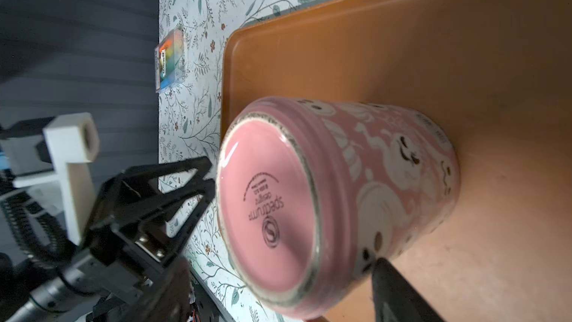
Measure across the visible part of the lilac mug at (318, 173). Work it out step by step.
Actual size: about 6.9 cm
Edges: (262, 98), (381, 256)
Apparent size = sqrt((381 - 262)^2 + (256 - 98)^2) = 198 px
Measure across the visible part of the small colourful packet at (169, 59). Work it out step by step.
Actual size: about 9.8 cm
Edges: (169, 32), (169, 85)
Apparent size = 85 - 32 = 53 px
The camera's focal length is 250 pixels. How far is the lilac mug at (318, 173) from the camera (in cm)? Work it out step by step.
Distance = focal length * actual size / apparent size = 250 * 6.9 / 198 = 8.7 cm
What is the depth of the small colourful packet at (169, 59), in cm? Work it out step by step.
Distance = focal length * actual size / apparent size = 250 * 9.8 / 53 = 46.2 cm
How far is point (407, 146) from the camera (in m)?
0.11
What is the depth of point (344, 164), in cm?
8.3
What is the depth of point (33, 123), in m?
0.18
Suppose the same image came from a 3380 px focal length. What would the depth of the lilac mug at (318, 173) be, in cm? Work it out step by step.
Distance = focal length * actual size / apparent size = 3380 * 6.9 / 198 = 117.8 cm
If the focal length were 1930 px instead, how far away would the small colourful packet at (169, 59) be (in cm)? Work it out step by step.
Distance = focal length * actual size / apparent size = 1930 * 9.8 / 53 = 356.9 cm
